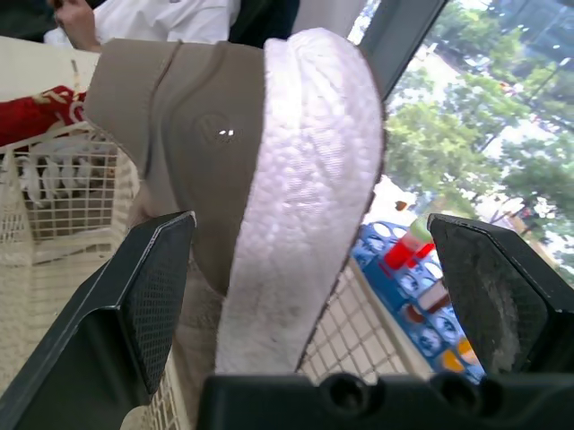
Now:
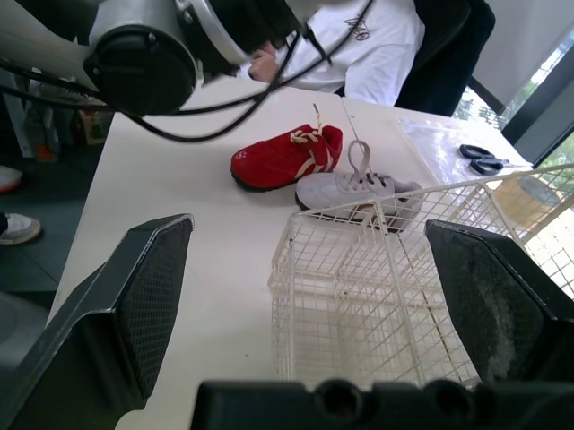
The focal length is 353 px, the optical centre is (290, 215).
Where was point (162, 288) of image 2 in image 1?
on the gripper
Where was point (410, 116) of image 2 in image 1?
hidden
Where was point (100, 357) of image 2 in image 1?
on the gripper
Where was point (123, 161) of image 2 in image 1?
out of view
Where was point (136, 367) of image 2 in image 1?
on the gripper
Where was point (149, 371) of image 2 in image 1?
on the gripper
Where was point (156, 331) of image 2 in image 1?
on the gripper
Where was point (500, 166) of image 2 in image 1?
hidden
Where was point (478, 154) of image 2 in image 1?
hidden
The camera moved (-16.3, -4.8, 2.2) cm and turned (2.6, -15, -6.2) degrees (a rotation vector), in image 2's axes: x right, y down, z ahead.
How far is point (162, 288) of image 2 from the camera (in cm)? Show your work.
Same point in image 1: it moves with the camera, so can't triangulate
Estimated depth ≈ 7.8 cm
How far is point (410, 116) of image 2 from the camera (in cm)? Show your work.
Same point in image 1: hidden, so can't triangulate
Estimated depth ≈ 67.6 cm
